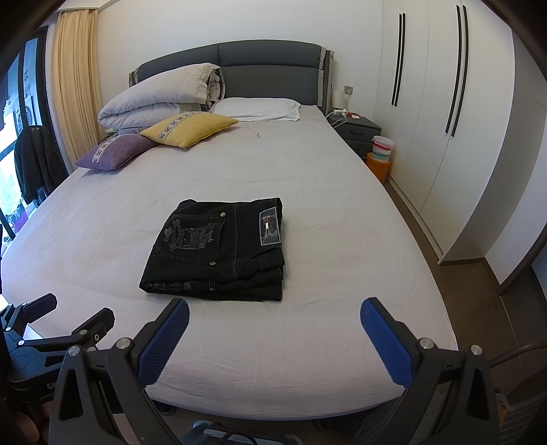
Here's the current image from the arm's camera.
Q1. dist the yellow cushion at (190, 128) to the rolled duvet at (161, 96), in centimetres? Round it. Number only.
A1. 65

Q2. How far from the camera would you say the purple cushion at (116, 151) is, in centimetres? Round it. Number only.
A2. 74

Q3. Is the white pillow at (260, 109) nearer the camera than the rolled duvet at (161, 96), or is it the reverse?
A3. rolled duvet

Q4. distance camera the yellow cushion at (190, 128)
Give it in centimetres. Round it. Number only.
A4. 85

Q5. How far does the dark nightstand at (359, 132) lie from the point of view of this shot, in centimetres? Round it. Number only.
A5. 166

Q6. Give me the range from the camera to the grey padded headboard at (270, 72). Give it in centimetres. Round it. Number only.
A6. 153

